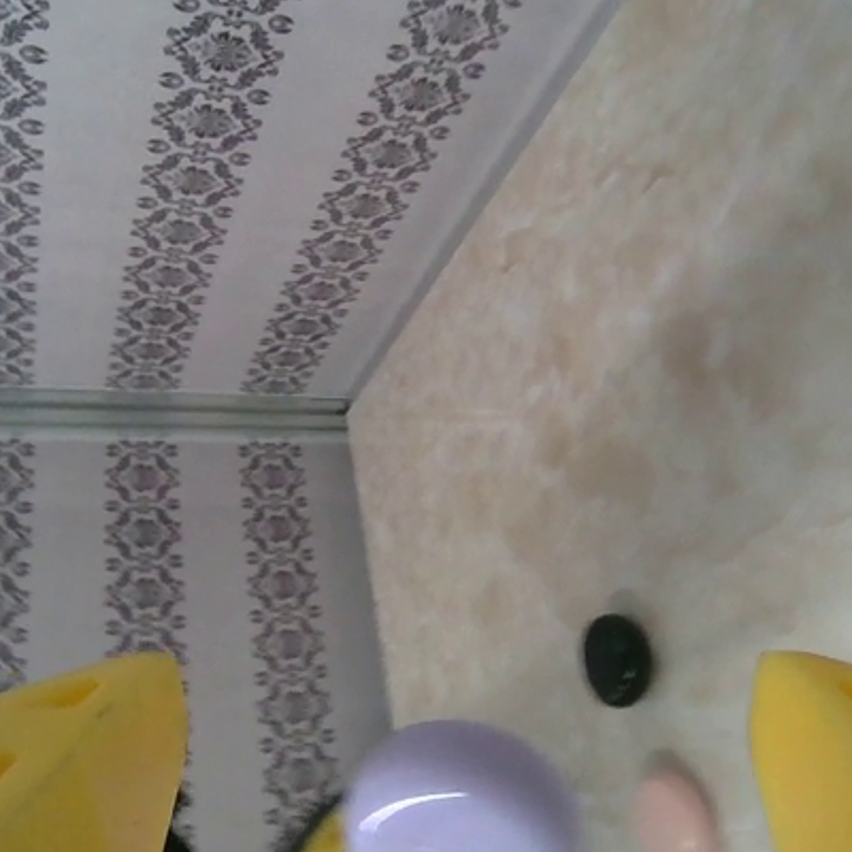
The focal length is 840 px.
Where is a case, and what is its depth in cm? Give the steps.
Position in the image: (459, 812)
Edge pixels: (346, 799), (567, 799)
Apparent size = 567 - 346 = 221 px
Physical size: about 4.5 cm
Distance = focal length * physical size / apparent size = 840 * 4.5 / 221 = 17.1 cm
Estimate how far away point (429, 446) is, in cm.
71.0
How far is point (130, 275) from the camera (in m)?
0.694
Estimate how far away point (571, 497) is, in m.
0.519
